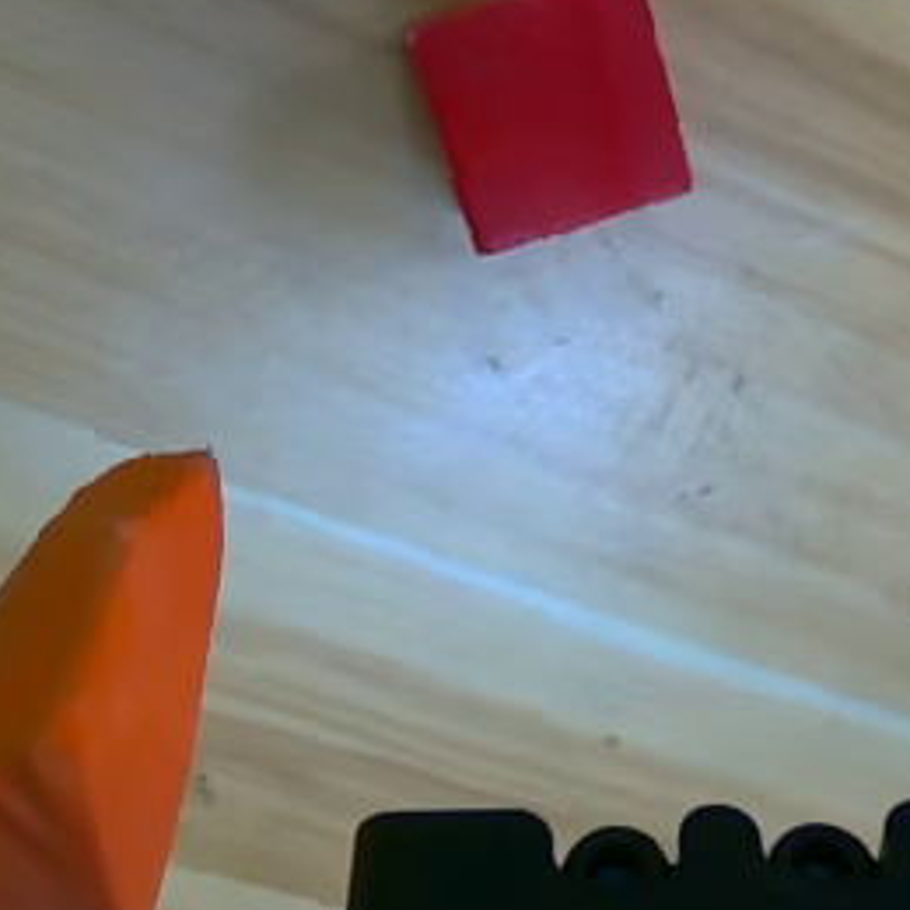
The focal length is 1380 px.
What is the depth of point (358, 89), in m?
0.266
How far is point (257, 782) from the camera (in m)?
0.309
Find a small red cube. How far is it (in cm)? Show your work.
Location: (547, 78)
Endpoints: (441, 141), (666, 75)
Apparent size = sqrt((666 - 441)**2 + (141 - 75)**2) = 234 px
Real size ~ 3.9 cm
Distance = focal length * real size / apparent size = 1380 * 3.9 / 234 = 23.0 cm
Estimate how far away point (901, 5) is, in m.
0.273
